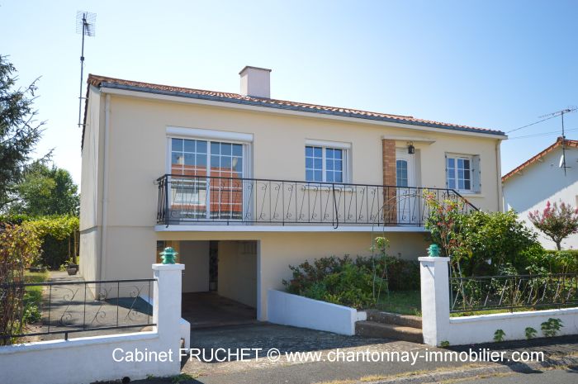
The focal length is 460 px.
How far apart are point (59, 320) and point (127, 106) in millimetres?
4954

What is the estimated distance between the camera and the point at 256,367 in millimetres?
6668

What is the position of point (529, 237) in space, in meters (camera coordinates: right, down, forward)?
(5.69, 1.07, 10.88)

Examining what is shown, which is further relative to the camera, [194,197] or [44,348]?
[194,197]

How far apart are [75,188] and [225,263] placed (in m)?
40.9

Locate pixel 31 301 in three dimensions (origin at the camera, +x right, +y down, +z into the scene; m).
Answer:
(-4.78, 2.04, 8.54)

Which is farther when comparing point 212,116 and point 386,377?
point 212,116

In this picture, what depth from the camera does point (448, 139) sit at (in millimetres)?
14492

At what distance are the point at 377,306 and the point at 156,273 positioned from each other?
487cm

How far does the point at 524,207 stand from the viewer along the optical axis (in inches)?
912

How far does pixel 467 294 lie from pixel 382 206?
4.06 meters

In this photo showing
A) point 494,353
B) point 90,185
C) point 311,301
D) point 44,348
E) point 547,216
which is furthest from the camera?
point 547,216

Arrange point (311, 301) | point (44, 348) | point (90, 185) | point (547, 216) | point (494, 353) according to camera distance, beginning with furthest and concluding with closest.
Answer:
1. point (547, 216)
2. point (90, 185)
3. point (311, 301)
4. point (494, 353)
5. point (44, 348)

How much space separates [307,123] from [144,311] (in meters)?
6.61

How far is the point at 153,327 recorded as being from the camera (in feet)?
21.4

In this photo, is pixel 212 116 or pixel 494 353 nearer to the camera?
pixel 494 353

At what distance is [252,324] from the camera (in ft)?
37.4

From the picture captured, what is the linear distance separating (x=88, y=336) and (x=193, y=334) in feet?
11.8

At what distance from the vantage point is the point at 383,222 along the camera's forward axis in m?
12.8

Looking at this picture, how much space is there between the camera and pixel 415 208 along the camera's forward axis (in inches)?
543

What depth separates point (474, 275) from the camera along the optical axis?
11031 mm

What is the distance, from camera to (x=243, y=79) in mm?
14859

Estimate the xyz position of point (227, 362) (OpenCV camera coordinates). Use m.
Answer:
(-0.93, 2.59, 6.96)
